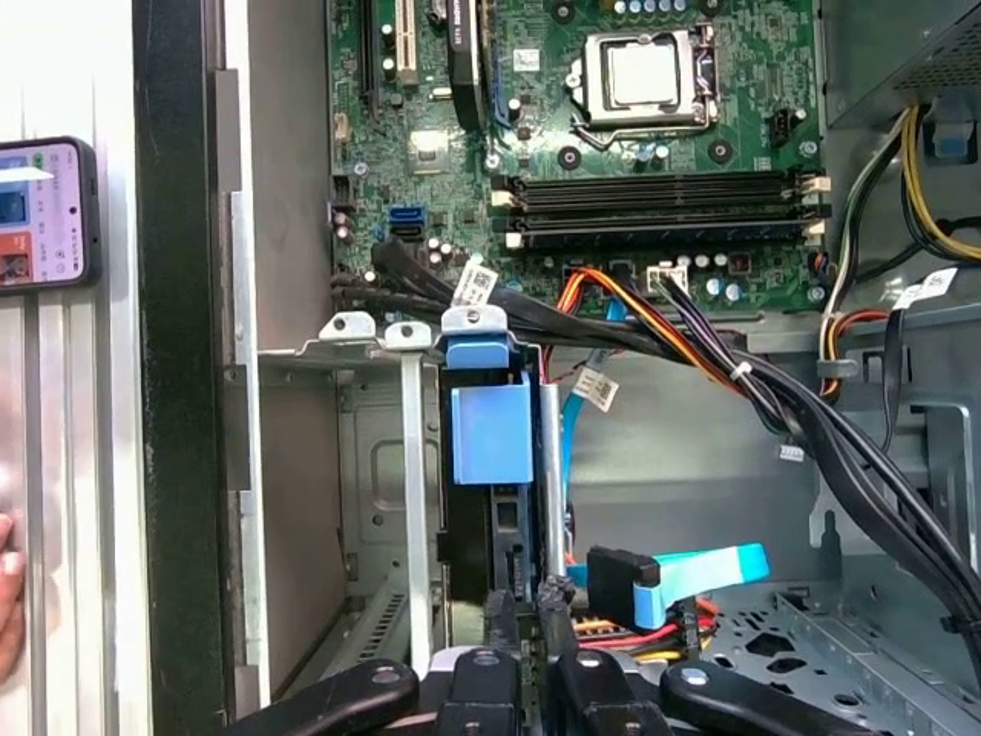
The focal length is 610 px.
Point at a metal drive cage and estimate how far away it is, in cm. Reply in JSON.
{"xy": [376, 345], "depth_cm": 17.8}
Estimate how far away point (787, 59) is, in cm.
30.0
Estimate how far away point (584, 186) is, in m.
0.30
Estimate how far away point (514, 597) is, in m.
0.17
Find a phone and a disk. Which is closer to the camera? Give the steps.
Phone: pixel (46, 207), depth ~ 31.4 cm
Disk: pixel (491, 437), depth ~ 16.1 cm
Comparison: 16.1 < 31.4
Closer: disk
